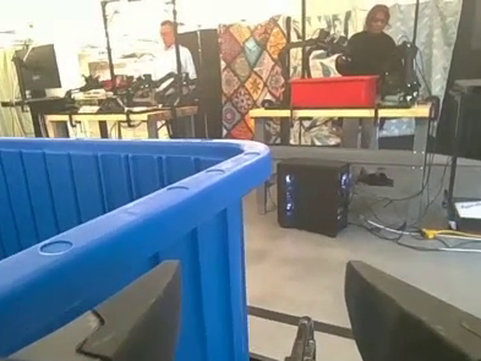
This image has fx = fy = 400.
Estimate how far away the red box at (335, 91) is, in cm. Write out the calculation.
True span: about 57.4 cm
Endpoints: (291, 91), (376, 91)
Span in the image = 376 - 291 = 85 px
Distance from the camera = focal length * true span / span in the image = 400 * 57.4 / 85 = 270.1 cm
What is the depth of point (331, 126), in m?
3.04
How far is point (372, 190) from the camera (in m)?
2.91
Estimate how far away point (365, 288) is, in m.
0.09
